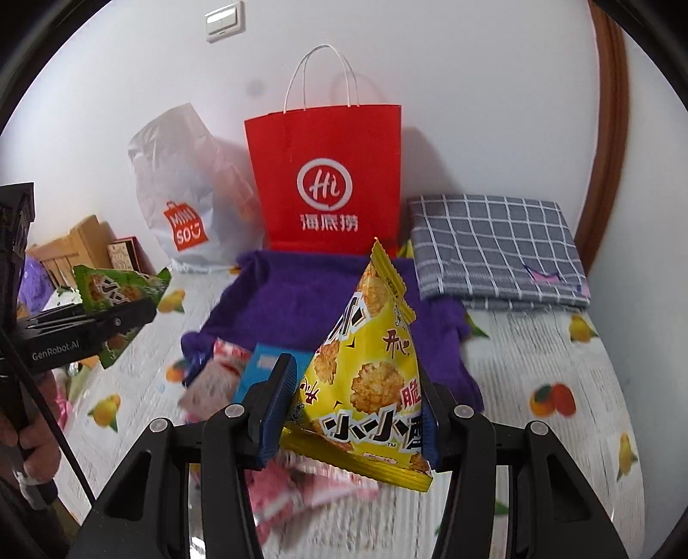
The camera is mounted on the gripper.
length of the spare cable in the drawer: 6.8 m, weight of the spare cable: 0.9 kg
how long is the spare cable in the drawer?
6.8 m
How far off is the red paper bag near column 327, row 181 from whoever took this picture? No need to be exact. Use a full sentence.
Judging by eye, the red paper bag near column 327, row 181 is 14 in from the camera.
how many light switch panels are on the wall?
there's one.
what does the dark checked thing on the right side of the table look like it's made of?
it looks like it's made of fabric.
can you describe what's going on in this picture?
a black gripper is holding up a shiny snack packet above a table with a fruit-patterned cover. behind it are some shopping bags, a purple cloth and a folded checked cloth against a pale wall. on the left, a hand is holding another black gripper that has a green packet in its jaws.
